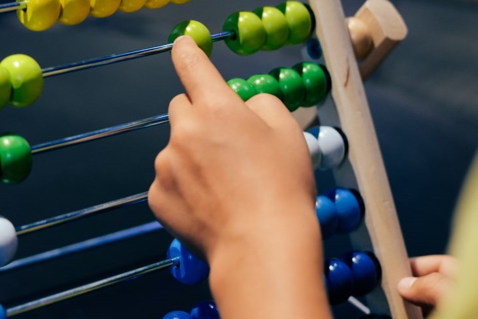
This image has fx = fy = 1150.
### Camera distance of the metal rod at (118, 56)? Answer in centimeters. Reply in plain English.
The distance between the camera and the metal rod at (118, 56) comes out to 48.3cm.

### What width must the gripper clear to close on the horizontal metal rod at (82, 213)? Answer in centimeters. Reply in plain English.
A grasp on the horizontal metal rod at (82, 213) requires a jaw opening of about 0.3cm.

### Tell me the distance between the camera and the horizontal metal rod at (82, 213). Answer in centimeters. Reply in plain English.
The estimated depth of the horizontal metal rod at (82, 213) from the camera is 47.8cm.

